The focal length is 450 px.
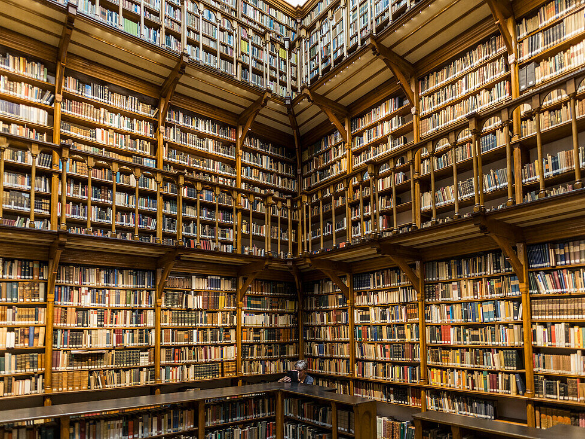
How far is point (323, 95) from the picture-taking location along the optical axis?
302 inches

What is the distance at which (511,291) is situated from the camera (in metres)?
5.00

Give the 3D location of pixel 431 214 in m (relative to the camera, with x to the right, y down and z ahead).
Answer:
(1.96, -0.07, 6.32)

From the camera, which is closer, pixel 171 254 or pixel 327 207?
pixel 171 254

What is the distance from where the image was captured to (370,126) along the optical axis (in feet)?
24.2

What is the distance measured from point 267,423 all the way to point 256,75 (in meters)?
5.70

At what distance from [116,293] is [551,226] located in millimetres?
5407

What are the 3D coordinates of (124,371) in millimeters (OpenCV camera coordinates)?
(-2241, 2023, 6140)

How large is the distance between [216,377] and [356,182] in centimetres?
373

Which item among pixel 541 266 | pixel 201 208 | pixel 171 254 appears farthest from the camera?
pixel 201 208

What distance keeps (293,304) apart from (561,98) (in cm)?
523

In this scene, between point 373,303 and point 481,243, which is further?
point 373,303

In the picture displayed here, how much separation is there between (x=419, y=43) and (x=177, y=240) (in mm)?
4321

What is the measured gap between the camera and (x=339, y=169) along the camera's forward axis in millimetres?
7873

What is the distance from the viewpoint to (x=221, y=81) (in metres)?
7.23

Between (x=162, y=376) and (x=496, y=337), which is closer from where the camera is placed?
(x=496, y=337)

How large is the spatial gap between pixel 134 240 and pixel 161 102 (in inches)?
100.0

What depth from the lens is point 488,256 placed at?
17.5 ft

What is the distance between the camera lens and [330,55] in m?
7.81

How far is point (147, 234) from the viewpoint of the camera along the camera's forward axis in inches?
265

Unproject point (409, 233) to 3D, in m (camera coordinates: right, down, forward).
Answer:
(1.40, 0.17, 5.38)

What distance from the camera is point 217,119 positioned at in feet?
26.2

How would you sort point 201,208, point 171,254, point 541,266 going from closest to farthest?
point 541,266
point 171,254
point 201,208
